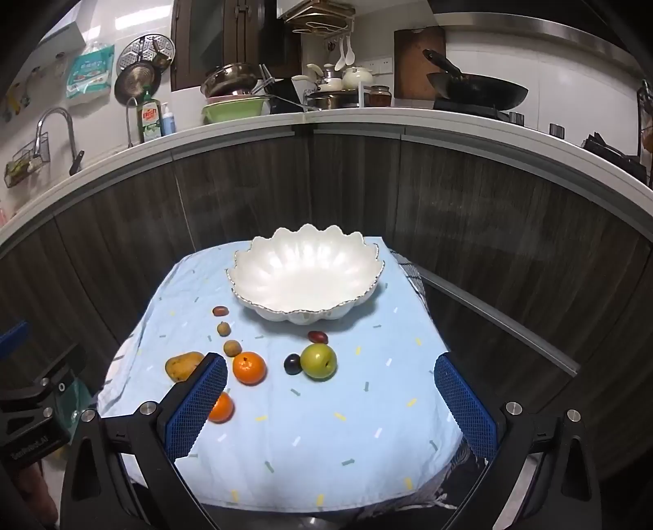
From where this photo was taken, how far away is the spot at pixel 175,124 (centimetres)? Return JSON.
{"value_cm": 80.6}
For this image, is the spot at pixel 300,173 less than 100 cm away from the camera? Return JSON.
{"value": true}
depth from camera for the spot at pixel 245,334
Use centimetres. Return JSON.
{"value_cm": 39.7}
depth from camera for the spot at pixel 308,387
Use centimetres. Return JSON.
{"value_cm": 31.6}
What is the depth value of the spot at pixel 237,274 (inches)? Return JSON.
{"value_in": 17.7}
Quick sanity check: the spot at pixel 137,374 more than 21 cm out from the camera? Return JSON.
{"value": true}
